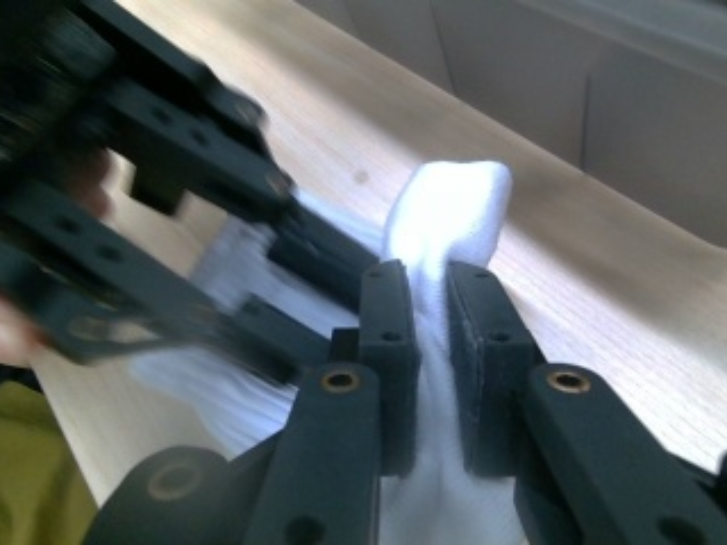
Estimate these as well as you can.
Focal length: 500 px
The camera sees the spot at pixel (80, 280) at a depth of 10.9 centimetres.
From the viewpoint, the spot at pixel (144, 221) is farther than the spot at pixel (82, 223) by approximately 11.8 centimetres.
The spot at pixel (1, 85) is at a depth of 10.8 centimetres.
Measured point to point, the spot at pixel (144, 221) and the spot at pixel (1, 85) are 12.1 centimetres apart.
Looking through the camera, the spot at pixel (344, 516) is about 4.6 centimetres away.
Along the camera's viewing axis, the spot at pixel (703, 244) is 14.4 centimetres out.
